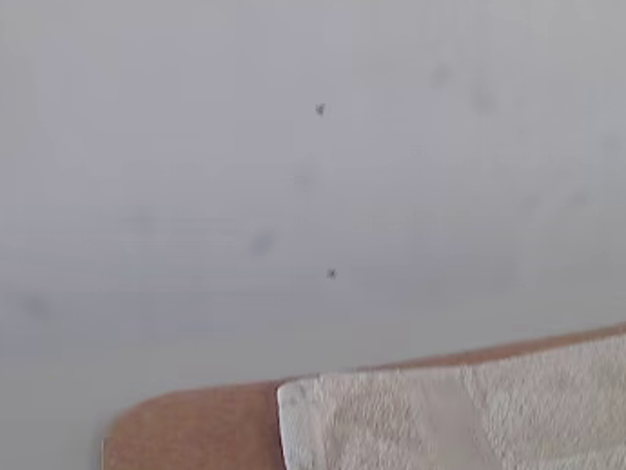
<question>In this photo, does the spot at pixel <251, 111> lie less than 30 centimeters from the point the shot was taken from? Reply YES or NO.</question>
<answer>NO.</answer>
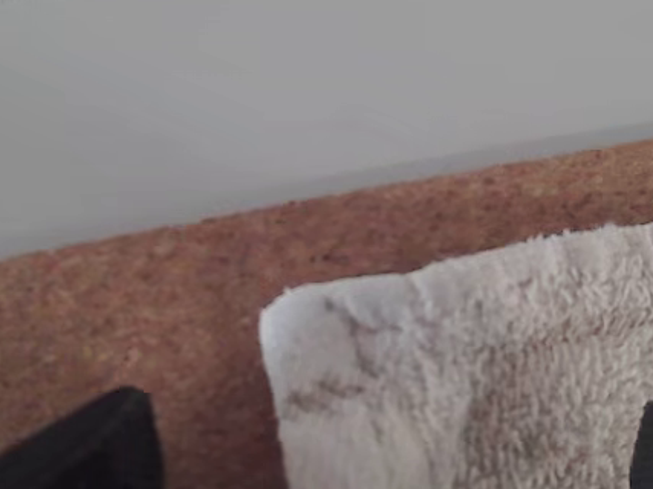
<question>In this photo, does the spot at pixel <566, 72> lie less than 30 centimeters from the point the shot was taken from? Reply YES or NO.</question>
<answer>YES.</answer>
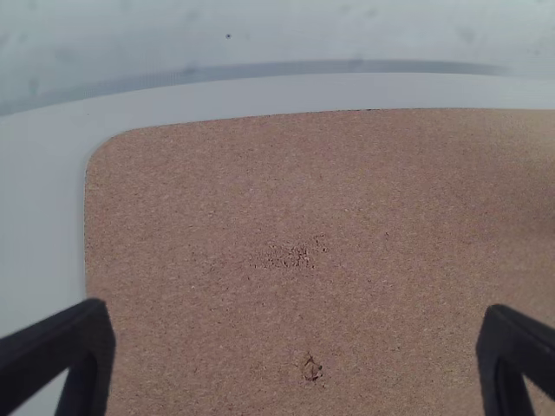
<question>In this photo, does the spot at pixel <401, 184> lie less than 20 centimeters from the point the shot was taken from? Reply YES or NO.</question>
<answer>NO.</answer>
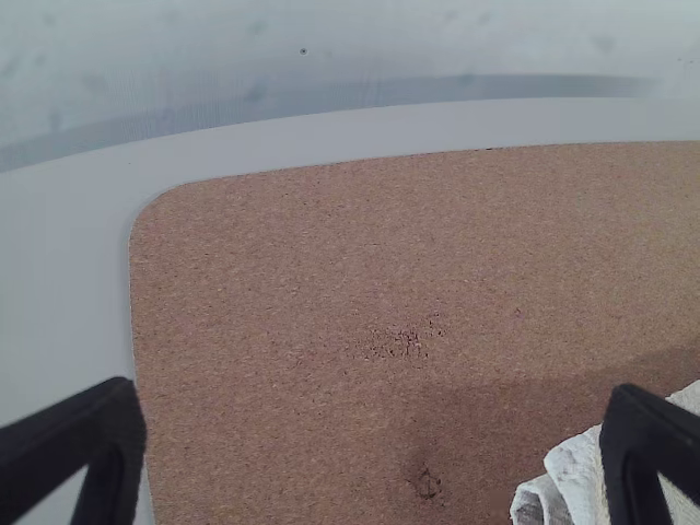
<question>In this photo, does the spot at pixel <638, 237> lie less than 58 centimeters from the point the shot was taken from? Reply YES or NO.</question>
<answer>YES.</answer>
